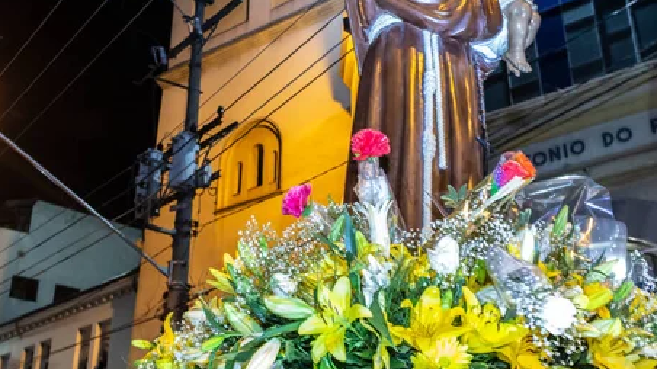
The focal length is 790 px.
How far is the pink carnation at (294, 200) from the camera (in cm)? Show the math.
Endpoints: (298, 184), (298, 218)
True size ≈ 14.4 cm
Size in pixels = 218 - 184 = 34 px
Depth = focal length * true size / size in pixels = 790 * 14.4 / 34 = 334.6 cm
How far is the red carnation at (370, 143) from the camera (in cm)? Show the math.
Endpoints: (350, 145), (390, 145)
True size ≈ 16.2 cm
Size in pixels = 390 - 350 = 40 px
Depth = focal length * true size / size in pixels = 790 * 16.2 / 40 = 319.9 cm
